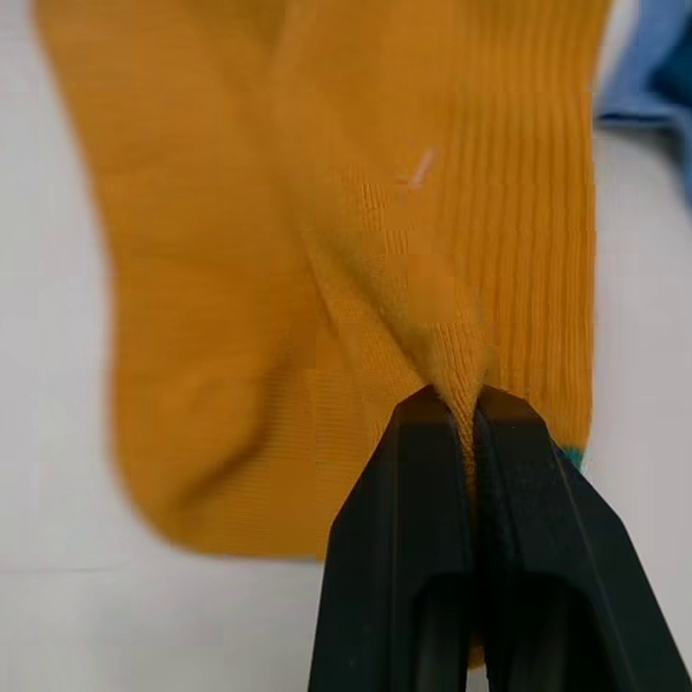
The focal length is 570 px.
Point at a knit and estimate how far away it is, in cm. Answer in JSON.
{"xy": [345, 188], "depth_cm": 12.1}
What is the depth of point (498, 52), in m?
0.157
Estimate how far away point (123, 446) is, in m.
0.116
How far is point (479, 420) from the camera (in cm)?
7.8
